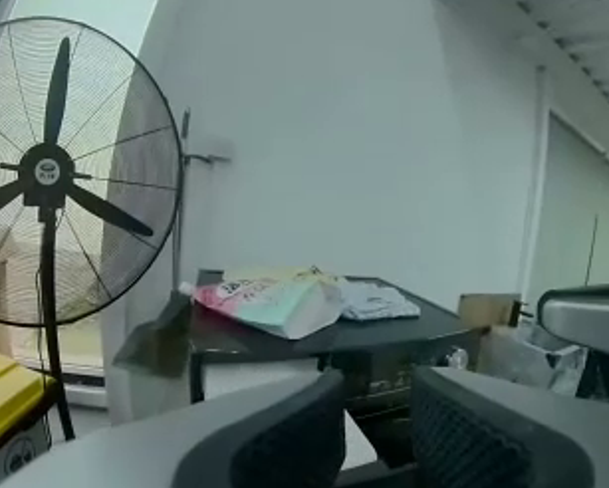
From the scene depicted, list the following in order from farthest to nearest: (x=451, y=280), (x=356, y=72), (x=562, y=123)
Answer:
1. (x=562, y=123)
2. (x=451, y=280)
3. (x=356, y=72)

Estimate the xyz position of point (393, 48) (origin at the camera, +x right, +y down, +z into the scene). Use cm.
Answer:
(38.5, -92.0, 119.7)

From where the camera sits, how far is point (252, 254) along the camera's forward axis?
1153 mm

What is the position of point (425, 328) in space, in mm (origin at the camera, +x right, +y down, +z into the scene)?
(242, 177, 568)

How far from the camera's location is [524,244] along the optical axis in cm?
171.2

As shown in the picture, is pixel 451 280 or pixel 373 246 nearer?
pixel 373 246

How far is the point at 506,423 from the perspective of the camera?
5.4 cm

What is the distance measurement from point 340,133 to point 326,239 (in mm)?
442

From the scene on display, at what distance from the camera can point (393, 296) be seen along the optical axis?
694mm

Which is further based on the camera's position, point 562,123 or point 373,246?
point 562,123

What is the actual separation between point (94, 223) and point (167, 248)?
10.33 inches

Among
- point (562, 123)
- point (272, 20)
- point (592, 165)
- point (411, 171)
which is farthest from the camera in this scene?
point (592, 165)

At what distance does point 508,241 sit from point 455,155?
2.434 feet

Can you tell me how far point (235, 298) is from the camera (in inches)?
20.73

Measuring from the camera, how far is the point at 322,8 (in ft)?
3.50

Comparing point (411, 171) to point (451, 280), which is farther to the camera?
point (451, 280)

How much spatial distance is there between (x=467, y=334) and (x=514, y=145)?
164.8 centimetres

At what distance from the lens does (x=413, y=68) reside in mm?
1244

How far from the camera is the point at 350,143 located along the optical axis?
3.960 ft

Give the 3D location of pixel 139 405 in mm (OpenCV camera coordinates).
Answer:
(-564, 533, 915)

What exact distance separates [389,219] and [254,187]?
2.020ft

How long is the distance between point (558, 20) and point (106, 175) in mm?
2618

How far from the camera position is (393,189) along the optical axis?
1306 millimetres
